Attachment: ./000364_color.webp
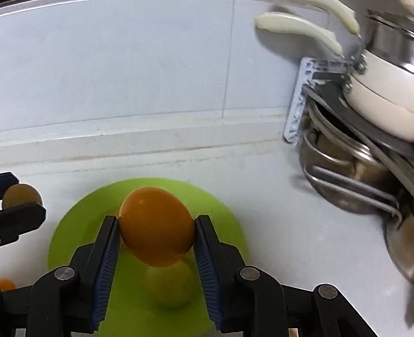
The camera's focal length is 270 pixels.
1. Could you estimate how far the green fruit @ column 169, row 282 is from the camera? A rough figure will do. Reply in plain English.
Measured from the camera, the green fruit @ column 169, row 282 is 9 inches away.
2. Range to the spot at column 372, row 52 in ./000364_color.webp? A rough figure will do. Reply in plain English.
The distance from the camera to the spot at column 372, row 52 in ./000364_color.webp is 12 inches.
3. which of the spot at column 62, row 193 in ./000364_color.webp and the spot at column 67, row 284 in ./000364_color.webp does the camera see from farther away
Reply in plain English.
Out of the spot at column 62, row 193 in ./000364_color.webp and the spot at column 67, row 284 in ./000364_color.webp, the one further from the camera is the spot at column 62, row 193 in ./000364_color.webp.
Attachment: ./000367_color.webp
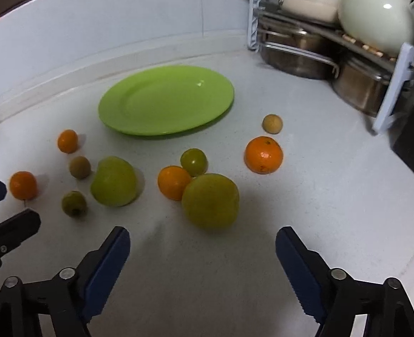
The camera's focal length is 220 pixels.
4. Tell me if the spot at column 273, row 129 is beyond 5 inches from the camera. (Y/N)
Y
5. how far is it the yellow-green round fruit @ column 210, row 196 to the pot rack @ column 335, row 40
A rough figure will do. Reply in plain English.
The real-world distance between the yellow-green round fruit @ column 210, row 196 and the pot rack @ column 335, row 40 is approximately 14 inches.
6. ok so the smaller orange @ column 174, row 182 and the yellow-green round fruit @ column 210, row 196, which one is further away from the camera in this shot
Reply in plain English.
As for the smaller orange @ column 174, row 182 and the yellow-green round fruit @ column 210, row 196, the farther away is the smaller orange.
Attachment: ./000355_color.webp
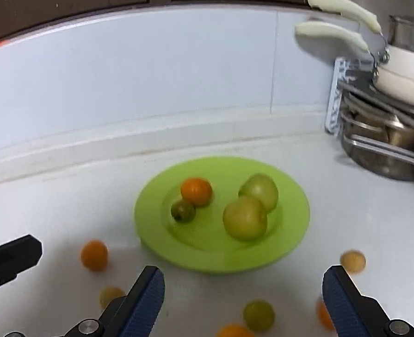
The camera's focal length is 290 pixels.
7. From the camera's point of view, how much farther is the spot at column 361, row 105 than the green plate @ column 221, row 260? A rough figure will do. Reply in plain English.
The distance from the camera to the spot at column 361, row 105 exceeds that to the green plate @ column 221, row 260 by 5 inches.
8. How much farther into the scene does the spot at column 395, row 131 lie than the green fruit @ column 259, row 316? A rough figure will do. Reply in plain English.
Along the viewing axis, the spot at column 395, row 131 lies beyond the green fruit @ column 259, row 316 by 6 inches.
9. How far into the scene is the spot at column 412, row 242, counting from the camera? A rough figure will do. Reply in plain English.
The estimated depth of the spot at column 412, row 242 from the camera is 12 inches.
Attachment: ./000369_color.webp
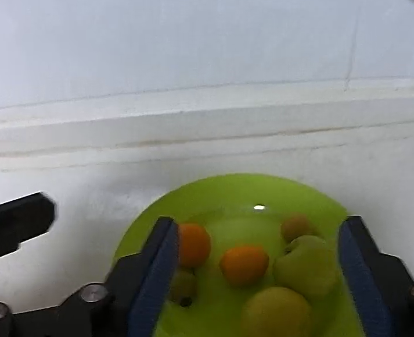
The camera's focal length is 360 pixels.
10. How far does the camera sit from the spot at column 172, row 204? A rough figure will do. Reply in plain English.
The distance between the lens and the spot at column 172, row 204 is 13 inches.
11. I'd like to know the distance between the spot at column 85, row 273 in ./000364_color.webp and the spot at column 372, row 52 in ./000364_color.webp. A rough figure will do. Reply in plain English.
As the crow flies, the spot at column 85, row 273 in ./000364_color.webp to the spot at column 372, row 52 in ./000364_color.webp is 15 inches.
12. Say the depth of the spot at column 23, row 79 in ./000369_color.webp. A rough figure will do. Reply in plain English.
Relative to the camera, the spot at column 23, row 79 in ./000369_color.webp sits at a depth of 15 inches.
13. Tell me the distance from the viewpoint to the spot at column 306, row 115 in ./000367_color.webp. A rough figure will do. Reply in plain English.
The camera sees the spot at column 306, row 115 in ./000367_color.webp at a depth of 13 inches.
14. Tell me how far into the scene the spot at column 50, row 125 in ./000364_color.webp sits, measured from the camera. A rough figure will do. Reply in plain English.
Relative to the camera, the spot at column 50, row 125 in ./000364_color.webp sits at a depth of 14 inches.
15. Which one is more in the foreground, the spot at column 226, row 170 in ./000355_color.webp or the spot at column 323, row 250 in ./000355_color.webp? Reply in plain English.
Of the spot at column 226, row 170 in ./000355_color.webp and the spot at column 323, row 250 in ./000355_color.webp, the shallower in depth is the spot at column 323, row 250 in ./000355_color.webp.
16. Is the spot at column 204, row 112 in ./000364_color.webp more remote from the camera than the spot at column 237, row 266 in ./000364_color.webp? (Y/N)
Y
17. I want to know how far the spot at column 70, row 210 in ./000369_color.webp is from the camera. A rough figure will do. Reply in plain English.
The picture puts the spot at column 70, row 210 in ./000369_color.webp at a depth of 14 inches.
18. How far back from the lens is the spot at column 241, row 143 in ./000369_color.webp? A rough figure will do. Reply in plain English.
The depth at the spot at column 241, row 143 in ./000369_color.webp is 17 inches.
